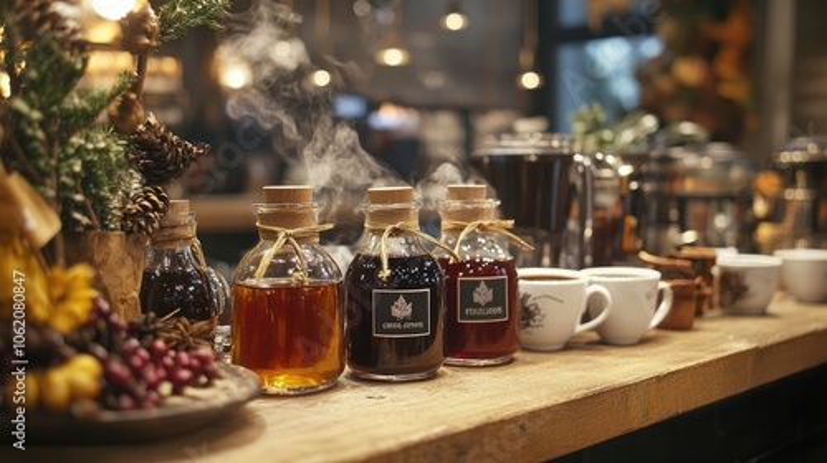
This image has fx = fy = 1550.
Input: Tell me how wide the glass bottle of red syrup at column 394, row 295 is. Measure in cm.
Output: The glass bottle of red syrup at column 394, row 295: about 8.5 cm.
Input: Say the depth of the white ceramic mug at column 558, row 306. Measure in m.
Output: Roughly 1.490 m.
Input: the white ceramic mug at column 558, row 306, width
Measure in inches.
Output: Looks like 3.4 in.
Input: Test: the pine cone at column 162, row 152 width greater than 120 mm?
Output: no
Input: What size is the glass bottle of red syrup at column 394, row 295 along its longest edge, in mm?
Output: That's around 168 mm.
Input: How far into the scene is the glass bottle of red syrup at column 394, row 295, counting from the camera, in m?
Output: About 1.327 m.
